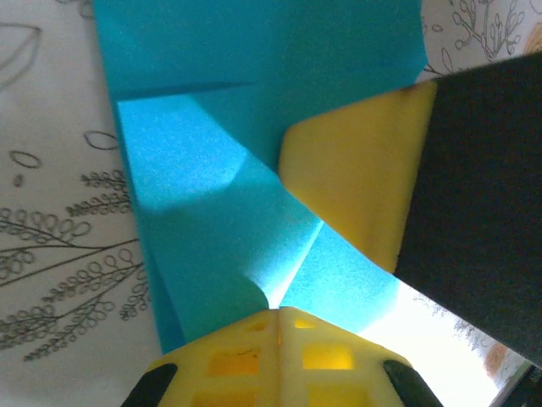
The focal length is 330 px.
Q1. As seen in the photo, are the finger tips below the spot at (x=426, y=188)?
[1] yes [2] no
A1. 1

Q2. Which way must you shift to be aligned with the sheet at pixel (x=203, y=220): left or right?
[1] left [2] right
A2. 1

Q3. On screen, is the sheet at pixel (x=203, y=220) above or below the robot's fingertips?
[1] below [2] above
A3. 2

